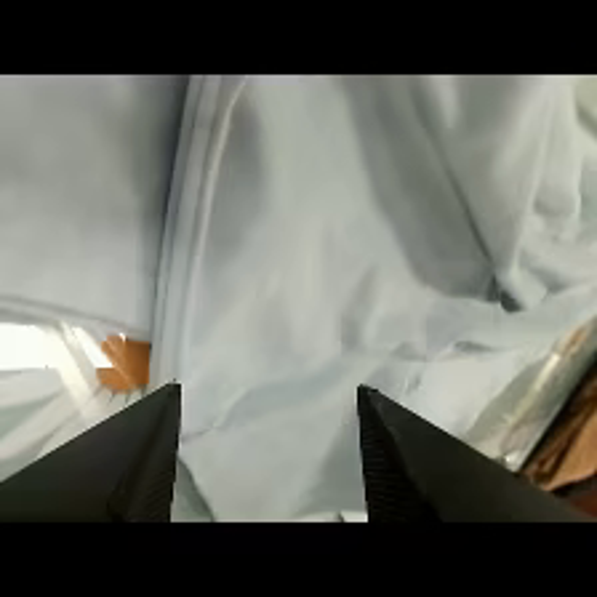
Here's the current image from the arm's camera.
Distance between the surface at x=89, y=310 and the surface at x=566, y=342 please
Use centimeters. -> Roughly 61.8 centimeters.
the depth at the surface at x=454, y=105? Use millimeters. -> Roughly 303 millimeters.
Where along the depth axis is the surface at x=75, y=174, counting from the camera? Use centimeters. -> Roughly 18.9 centimeters.
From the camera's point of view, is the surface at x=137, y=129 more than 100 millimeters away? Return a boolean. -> True
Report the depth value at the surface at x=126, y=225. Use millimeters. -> Roughly 211 millimeters.
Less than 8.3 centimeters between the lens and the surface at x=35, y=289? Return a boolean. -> False
